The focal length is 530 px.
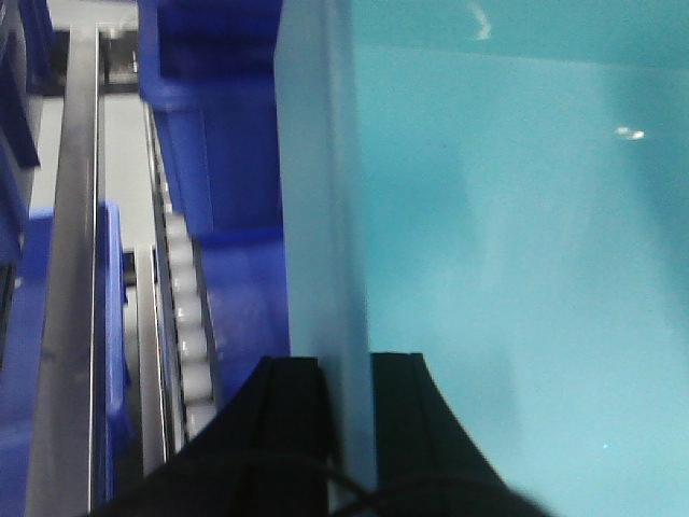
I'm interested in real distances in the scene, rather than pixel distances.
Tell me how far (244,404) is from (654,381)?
0.626ft

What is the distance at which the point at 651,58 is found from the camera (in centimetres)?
23.9

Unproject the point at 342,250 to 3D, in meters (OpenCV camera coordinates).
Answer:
(0.002, 0.003, 0.107)

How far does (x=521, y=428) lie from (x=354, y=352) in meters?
0.139

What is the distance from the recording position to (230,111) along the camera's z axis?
0.392 m

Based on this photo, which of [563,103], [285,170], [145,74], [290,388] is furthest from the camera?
[145,74]

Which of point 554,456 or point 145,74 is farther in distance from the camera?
point 145,74

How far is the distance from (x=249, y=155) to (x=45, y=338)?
0.688ft

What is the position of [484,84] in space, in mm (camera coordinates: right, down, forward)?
(65, -64, 228)

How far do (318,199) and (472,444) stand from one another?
0.066 m

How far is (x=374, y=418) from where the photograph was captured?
86mm

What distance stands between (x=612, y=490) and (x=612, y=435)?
20mm

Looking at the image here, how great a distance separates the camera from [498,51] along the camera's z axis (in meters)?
0.232

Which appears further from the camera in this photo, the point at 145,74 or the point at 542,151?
the point at 145,74

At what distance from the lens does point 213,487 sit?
0.070 m

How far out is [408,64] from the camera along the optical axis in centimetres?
23.2

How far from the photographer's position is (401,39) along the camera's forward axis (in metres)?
0.228

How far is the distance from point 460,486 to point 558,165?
0.182m

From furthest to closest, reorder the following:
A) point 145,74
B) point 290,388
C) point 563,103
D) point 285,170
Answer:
point 145,74, point 563,103, point 285,170, point 290,388

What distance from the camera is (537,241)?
8.45 inches

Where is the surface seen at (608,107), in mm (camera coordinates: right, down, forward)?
(122, -56, 236)

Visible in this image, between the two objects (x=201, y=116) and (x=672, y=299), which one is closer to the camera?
(x=672, y=299)

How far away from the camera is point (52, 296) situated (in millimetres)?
437
